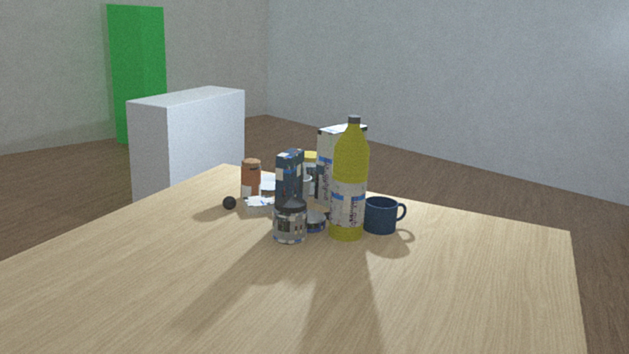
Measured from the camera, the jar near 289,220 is one hundred sixteen centimetres away.
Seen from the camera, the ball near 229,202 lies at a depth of one hundred thirty-five centimetres.
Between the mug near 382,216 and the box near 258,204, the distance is thirty-five centimetres.
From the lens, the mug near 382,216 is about one hundred twenty-five centimetres away.
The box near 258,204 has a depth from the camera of one hundred thirty-five centimetres.
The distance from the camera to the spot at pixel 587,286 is two hundred thirty-four centimetres.
